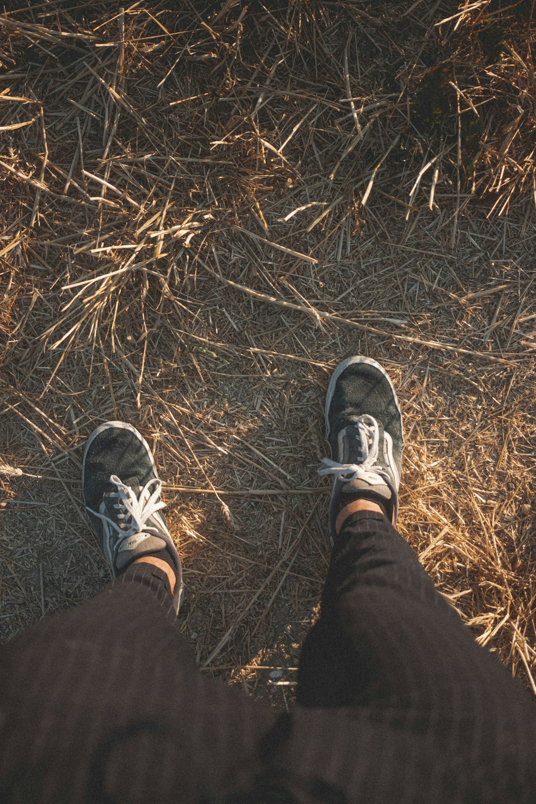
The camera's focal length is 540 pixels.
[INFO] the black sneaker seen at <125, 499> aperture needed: 103 millimeters
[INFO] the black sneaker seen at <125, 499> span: 268 millimeters
